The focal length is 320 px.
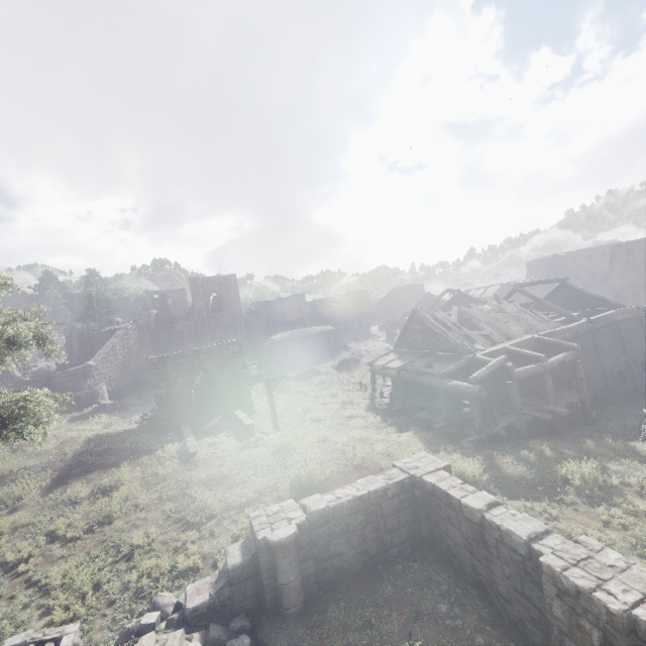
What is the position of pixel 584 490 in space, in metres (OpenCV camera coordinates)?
(9.31, 5.94, 11.48)

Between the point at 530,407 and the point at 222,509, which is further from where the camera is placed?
the point at 530,407

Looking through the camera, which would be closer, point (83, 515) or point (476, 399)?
point (83, 515)

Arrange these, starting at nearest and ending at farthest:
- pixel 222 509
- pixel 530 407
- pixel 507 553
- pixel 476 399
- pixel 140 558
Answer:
pixel 507 553
pixel 140 558
pixel 222 509
pixel 476 399
pixel 530 407

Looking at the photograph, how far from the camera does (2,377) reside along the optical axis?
31.2m

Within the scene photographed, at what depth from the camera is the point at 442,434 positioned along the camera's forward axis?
17.0 metres

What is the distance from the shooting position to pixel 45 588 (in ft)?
30.4

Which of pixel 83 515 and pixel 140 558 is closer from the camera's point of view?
pixel 140 558

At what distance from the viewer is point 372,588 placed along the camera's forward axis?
8.45 meters

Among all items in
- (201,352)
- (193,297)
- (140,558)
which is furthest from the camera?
(193,297)

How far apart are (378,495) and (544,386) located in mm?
12721

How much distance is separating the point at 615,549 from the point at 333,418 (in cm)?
1483

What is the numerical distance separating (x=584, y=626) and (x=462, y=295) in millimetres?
33673

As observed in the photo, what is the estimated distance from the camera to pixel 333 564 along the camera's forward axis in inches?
346

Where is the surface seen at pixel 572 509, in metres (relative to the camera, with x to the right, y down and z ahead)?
(8.37, 6.24, 10.82)

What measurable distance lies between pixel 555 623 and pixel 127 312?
230 ft

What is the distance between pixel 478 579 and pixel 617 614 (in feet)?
12.0

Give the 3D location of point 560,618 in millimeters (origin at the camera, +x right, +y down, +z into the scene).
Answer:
(4111, 5106, 5586)

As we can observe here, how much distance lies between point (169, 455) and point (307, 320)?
109 feet

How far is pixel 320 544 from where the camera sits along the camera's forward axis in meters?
8.67

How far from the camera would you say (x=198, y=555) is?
10000 millimetres

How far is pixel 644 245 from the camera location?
36406 millimetres

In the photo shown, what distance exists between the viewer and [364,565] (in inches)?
358
